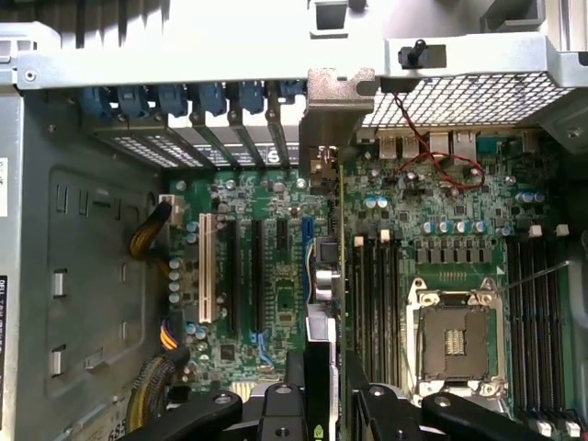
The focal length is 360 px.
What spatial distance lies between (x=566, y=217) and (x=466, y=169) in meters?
0.088

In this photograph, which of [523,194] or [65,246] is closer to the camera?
[65,246]

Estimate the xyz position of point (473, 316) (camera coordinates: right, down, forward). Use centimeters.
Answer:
(14.4, 7.3, 28.6)

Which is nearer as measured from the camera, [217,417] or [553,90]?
[217,417]

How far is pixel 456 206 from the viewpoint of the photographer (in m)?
0.294

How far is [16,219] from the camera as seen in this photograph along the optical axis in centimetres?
15.6

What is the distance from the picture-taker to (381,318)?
287 millimetres

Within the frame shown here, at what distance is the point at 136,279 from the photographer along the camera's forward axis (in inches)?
10.33

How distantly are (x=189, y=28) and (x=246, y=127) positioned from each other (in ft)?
0.645

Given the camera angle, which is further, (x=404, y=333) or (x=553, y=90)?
(x=404, y=333)

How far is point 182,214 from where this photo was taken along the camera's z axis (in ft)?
0.977

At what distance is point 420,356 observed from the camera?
0.941ft

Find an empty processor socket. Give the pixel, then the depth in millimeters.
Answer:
(457, 340), 286 millimeters

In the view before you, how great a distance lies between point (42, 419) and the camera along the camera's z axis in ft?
0.550

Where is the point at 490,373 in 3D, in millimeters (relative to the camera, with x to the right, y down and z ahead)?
(156, 118, 284)

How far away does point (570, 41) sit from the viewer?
317 millimetres

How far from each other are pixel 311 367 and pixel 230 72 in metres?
0.120

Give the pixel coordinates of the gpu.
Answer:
(339, 240)

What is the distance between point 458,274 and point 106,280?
0.258m
